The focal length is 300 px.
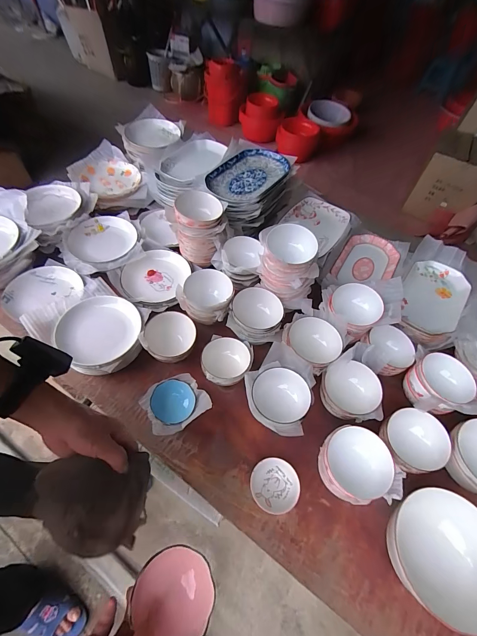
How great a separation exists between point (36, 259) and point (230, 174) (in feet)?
2.12

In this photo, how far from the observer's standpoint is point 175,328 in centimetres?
76.0

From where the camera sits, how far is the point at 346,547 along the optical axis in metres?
0.59

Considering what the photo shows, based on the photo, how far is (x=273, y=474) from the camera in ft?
2.10

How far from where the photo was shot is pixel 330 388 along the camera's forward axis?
0.73 meters

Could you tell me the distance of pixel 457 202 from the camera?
5.819 feet

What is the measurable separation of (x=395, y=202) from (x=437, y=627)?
207.6cm

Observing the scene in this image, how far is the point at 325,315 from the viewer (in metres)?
0.75

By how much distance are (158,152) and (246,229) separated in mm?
482

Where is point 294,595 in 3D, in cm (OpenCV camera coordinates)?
(16.9, 83.7, 90.7)

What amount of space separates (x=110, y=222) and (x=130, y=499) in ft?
2.71

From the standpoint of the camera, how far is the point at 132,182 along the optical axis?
1118mm

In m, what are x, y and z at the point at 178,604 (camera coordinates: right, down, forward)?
(-0.073, 0.345, 0.362)

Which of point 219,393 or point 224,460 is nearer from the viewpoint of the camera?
point 224,460

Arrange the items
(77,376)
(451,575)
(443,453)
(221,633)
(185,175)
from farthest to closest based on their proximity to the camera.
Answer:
1. (185,175)
2. (221,633)
3. (77,376)
4. (443,453)
5. (451,575)

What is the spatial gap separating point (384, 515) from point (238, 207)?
0.85 meters

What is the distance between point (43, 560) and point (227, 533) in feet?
1.85

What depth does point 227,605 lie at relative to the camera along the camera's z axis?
90.1 centimetres

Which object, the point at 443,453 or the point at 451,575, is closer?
the point at 451,575

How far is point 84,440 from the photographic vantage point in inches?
15.66

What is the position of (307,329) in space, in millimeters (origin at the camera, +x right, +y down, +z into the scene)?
(172, 28, 746)

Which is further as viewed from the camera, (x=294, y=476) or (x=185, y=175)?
(x=185, y=175)

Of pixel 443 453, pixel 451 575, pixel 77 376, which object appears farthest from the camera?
pixel 77 376
